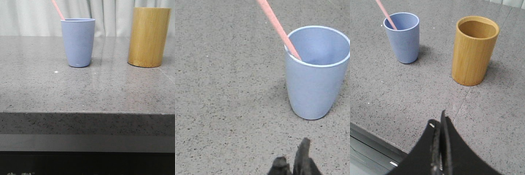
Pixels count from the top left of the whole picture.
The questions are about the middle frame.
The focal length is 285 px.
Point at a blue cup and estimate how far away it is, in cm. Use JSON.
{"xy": [317, 73], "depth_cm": 30.9}
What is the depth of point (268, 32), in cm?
52.6
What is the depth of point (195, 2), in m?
0.584
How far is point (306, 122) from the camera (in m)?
0.389
